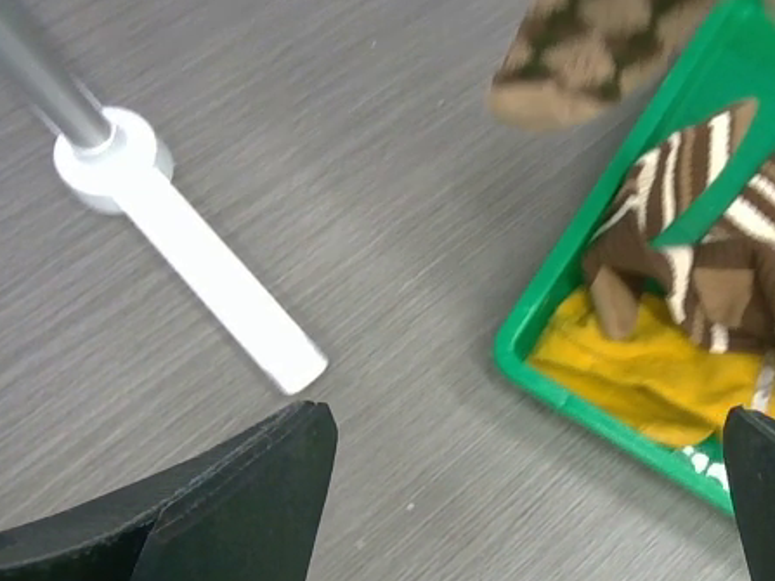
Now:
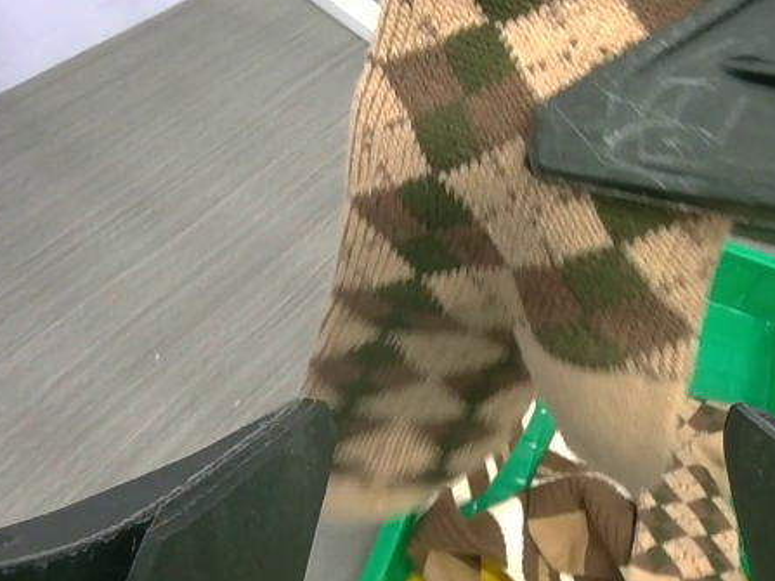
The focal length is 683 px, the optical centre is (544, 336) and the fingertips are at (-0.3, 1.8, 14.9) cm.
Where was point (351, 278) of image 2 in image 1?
out of view
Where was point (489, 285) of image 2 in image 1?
out of view
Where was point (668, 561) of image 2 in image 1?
out of view
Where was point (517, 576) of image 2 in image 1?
[678, 310]
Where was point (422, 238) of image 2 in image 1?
out of view
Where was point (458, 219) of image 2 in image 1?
out of view
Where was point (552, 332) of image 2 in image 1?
out of view
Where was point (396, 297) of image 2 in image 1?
out of view
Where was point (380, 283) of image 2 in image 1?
out of view
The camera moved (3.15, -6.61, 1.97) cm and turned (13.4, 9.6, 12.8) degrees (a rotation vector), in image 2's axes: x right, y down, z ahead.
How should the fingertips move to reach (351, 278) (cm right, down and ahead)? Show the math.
Match in image 1: out of view, so can't triangulate
Depth by eye ~ 14.3 cm
Right of the camera = (x - centre x) * depth / focal length = (351 - 544) * 14.3 / 683 = -4.0 cm
Down from the camera = (y - centre y) * depth / focal length = (278 - 336) * 14.3 / 683 = -1.2 cm
From the fingertips = (right, down, depth) - fingertips = (-4.0, -1.2, 14.3) - (-0.3, 1.8, 14.9) = (-3.7, -3.0, -0.6) cm
Between the fingers? no
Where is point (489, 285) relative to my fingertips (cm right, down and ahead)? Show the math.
Match in image 1: out of view, so can't triangulate
Depth by eye ~ 14.0 cm
Right of the camera = (x - centre x) * depth / focal length = (489 - 544) * 14.0 / 683 = -1.1 cm
Down from the camera = (y - centre y) * depth / focal length = (285 - 336) * 14.0 / 683 = -1.0 cm
From the fingertips = (right, down, depth) - fingertips = (-1.1, -1.0, 14.0) - (-0.3, 1.8, 14.9) = (-0.8, -2.8, -0.9) cm
Between the fingers? no
